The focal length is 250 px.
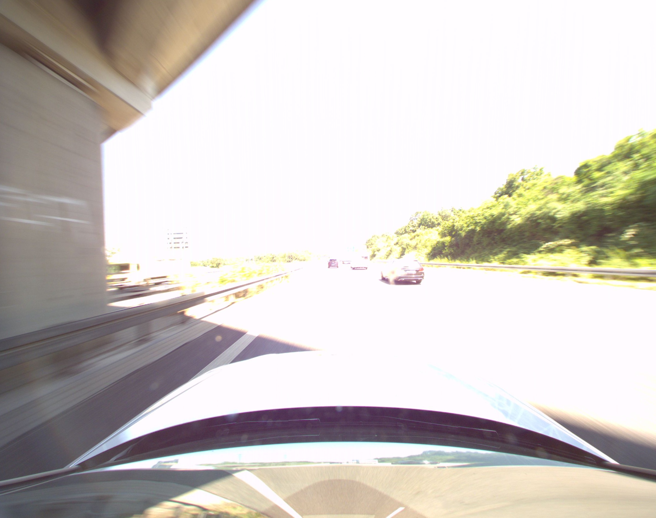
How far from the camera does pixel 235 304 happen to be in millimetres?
8361

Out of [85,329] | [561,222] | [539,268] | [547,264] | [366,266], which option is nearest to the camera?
[85,329]

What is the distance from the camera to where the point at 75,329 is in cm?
316

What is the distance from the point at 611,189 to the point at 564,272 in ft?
22.3

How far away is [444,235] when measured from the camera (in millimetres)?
41536

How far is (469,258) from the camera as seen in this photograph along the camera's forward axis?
99.6 feet

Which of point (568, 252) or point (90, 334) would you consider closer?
point (90, 334)

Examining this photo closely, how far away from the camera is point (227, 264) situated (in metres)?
9.60

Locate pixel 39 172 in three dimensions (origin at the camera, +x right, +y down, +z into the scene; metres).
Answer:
(-4.35, -1.24, 3.64)

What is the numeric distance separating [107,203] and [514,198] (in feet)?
117

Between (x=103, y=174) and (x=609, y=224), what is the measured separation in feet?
84.9

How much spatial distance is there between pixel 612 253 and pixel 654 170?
4883 mm

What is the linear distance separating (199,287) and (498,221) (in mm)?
29100

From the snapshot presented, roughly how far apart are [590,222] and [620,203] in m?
2.44

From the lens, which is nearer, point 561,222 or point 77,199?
point 77,199

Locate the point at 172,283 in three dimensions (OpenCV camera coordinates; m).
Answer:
(-6.17, 1.01, 9.47)

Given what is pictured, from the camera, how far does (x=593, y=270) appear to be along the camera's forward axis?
40.7 feet

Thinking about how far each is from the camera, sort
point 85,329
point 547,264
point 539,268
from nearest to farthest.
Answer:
point 85,329 < point 539,268 < point 547,264

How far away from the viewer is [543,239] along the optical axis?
21.9 m

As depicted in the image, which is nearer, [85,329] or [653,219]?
[85,329]

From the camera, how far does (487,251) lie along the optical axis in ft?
93.1

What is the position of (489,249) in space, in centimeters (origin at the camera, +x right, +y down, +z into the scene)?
(1784, -97, 2788)

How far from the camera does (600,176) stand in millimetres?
19219
